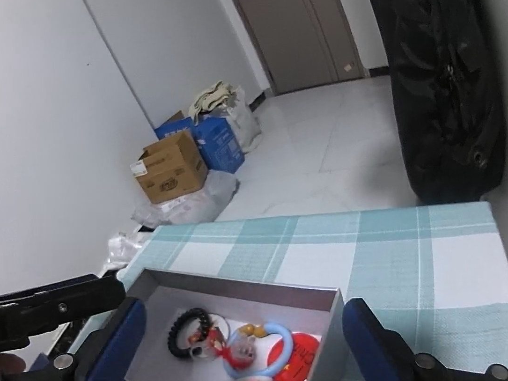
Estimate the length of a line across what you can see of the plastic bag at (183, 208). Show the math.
Real size ≈ 43.3 cm
Edge pixels: (147, 226), (236, 184)
Size in pixels = √((236 - 147)² + (226 - 184)²) = 98 px
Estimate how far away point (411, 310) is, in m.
0.180
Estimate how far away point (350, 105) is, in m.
1.626
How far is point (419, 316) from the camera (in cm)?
17.4
